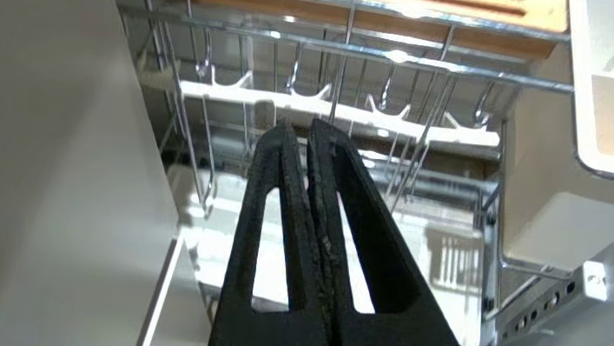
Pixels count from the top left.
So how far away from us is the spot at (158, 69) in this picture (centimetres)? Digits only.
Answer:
50.9
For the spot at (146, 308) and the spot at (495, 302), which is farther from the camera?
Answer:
spot at (495, 302)
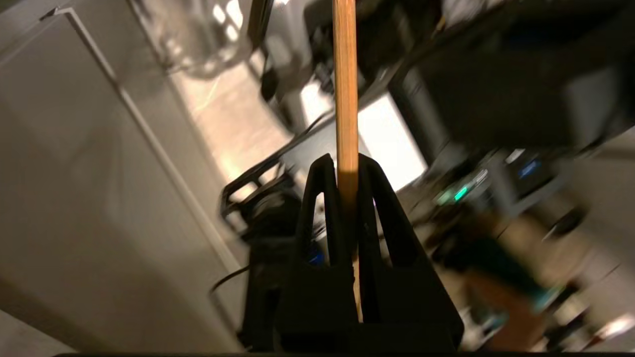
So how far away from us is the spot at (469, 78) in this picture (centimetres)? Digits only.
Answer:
34.0
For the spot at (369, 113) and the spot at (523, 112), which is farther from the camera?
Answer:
spot at (369, 113)
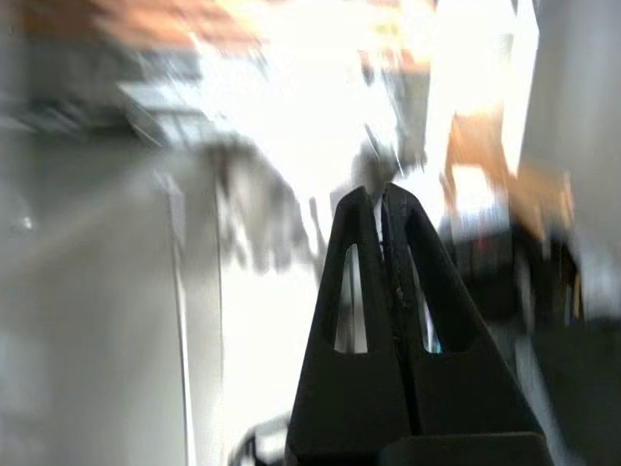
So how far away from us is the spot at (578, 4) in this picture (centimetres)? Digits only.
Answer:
37.1
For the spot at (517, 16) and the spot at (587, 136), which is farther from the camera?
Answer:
spot at (517, 16)
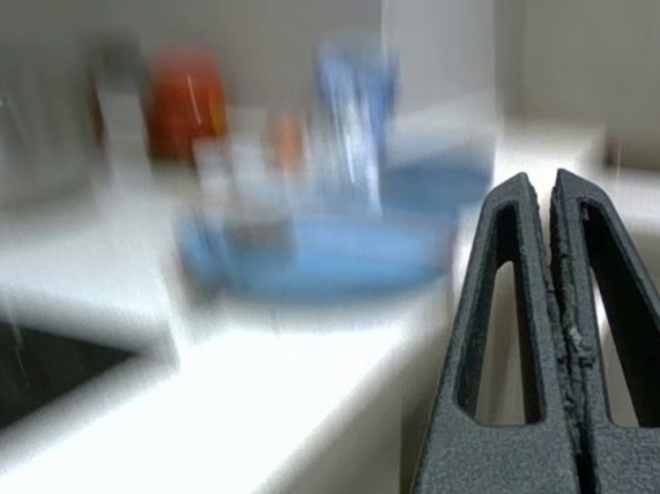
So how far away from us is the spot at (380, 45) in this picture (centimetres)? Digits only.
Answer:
84.0
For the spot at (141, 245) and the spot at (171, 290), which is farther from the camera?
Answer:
spot at (141, 245)
